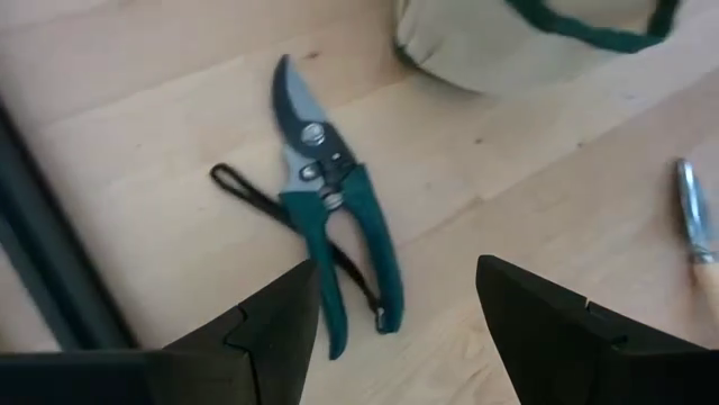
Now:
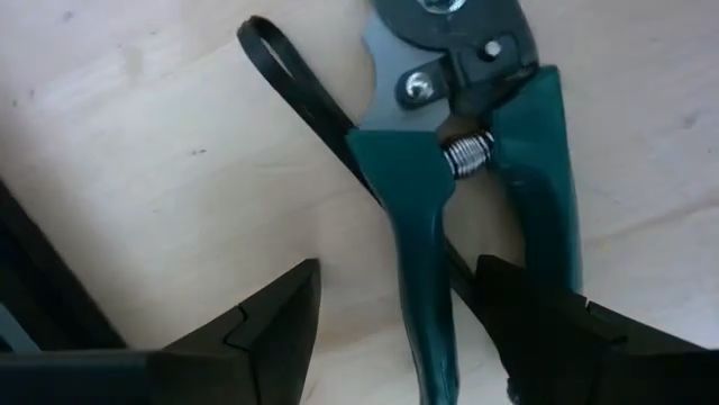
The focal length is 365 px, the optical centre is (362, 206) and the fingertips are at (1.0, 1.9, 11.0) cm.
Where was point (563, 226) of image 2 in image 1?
[382, 232]
